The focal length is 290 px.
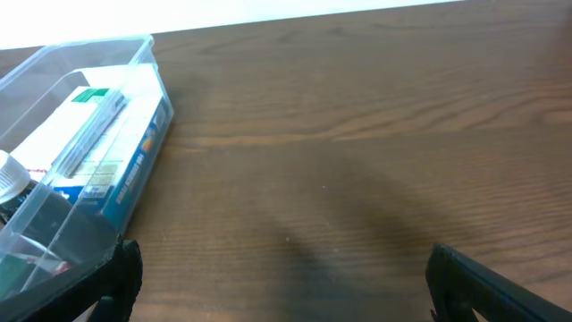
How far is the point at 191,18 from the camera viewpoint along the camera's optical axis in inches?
21.93

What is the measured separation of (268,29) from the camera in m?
0.533

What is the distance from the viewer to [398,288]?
207 mm

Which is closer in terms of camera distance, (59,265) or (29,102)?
(59,265)

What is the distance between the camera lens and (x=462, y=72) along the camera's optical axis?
1.251 feet

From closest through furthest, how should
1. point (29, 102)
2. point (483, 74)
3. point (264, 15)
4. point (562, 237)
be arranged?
1. point (562, 237)
2. point (29, 102)
3. point (483, 74)
4. point (264, 15)

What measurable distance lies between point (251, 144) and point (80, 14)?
1.618ft

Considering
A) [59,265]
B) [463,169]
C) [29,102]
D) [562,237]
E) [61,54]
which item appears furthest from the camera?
[61,54]

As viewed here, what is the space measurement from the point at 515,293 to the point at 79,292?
100 mm

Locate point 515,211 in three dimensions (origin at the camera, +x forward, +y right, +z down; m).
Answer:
(0.238, 0.193, 0.043)

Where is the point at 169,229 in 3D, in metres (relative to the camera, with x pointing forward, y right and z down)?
(0.260, -0.102, 0.062)

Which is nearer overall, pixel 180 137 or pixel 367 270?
pixel 367 270

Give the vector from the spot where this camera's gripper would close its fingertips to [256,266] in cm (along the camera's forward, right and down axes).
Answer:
(13.3, -2.1, 5.0)

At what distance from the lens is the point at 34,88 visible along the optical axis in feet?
0.998

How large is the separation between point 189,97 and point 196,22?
24.4 cm

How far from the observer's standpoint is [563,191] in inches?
9.70

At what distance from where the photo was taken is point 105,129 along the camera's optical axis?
30.8 centimetres

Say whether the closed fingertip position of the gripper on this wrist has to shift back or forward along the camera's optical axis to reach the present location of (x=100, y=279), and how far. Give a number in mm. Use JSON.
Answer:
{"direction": "back", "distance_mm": 20}

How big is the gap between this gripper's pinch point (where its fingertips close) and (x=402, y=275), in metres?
0.155

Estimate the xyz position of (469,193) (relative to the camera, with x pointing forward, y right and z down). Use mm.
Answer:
(255, 165, 30)

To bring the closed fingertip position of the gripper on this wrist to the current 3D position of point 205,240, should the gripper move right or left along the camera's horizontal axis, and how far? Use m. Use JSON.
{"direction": "left", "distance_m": 0.067}

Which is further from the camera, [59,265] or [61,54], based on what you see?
[61,54]

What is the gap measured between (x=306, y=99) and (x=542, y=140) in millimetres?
253

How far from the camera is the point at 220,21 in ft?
1.847

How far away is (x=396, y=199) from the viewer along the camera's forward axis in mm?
258

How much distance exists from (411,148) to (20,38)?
0.758 metres

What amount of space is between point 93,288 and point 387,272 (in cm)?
19.8
